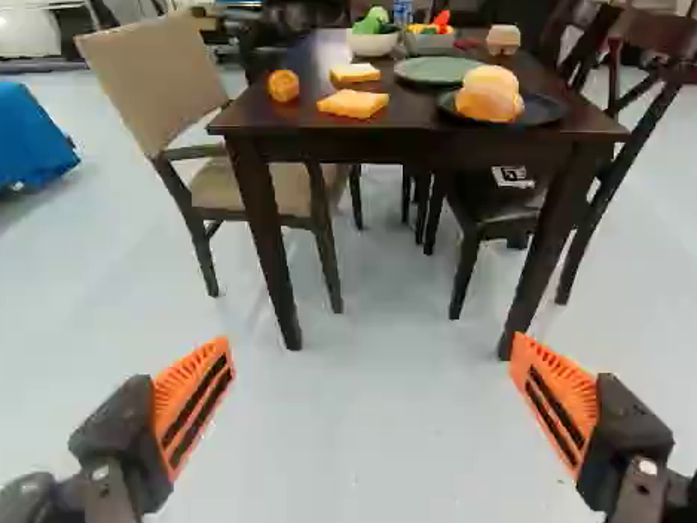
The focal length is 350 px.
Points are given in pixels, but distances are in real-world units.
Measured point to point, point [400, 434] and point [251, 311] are 67.7 centimetres apart.
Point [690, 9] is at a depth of 361.0 centimetres.
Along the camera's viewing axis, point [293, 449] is 91.8 centimetres out.
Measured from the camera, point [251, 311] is 130.3 centimetres away.
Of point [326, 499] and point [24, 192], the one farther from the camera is point [24, 192].
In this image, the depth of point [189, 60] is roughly 111.9 centimetres.
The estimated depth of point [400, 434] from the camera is 93.0 centimetres.
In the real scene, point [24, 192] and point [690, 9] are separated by 624.8 centimetres, point to point.
